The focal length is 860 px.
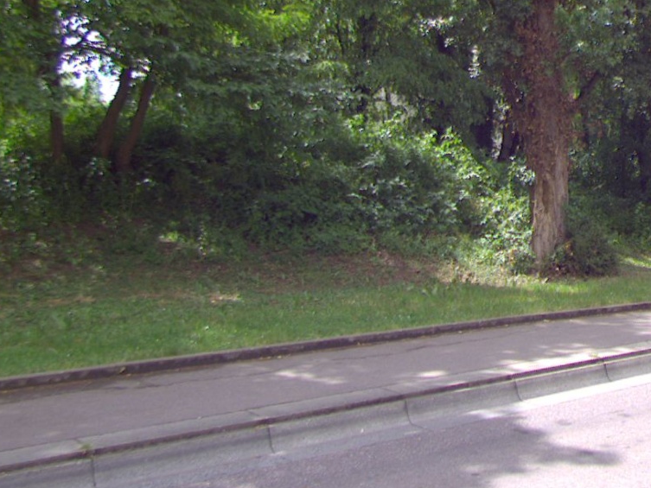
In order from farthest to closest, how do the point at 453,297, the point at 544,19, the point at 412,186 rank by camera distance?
the point at 412,186 → the point at 544,19 → the point at 453,297

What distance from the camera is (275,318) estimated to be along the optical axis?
8799 millimetres

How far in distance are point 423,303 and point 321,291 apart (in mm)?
2091

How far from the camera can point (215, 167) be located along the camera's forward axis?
15.2 metres

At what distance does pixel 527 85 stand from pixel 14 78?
7.10 m

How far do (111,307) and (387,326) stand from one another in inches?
137

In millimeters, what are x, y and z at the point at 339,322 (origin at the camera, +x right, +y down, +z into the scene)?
(157, 731, 8492)

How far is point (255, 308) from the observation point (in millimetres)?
9818

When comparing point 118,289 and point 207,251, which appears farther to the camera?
point 207,251

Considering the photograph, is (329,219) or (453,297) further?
(329,219)

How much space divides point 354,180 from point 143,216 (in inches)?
140

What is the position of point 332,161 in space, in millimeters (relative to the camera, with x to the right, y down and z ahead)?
(147, -1432, 15652)

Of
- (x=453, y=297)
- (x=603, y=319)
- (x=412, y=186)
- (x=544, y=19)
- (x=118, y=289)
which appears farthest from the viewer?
(x=412, y=186)

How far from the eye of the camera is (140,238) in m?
12.8

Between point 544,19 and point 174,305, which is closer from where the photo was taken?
point 174,305

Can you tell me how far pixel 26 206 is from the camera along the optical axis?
13051 mm

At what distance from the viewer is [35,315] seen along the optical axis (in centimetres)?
992

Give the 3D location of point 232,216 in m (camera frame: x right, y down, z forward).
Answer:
(-1.39, -0.42, 13.94)

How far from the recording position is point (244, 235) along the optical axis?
13.6 m

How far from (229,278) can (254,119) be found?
2307 millimetres

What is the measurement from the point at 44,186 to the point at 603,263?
8415 mm

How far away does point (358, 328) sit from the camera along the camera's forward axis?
26.9ft

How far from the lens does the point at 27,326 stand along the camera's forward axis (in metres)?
9.24
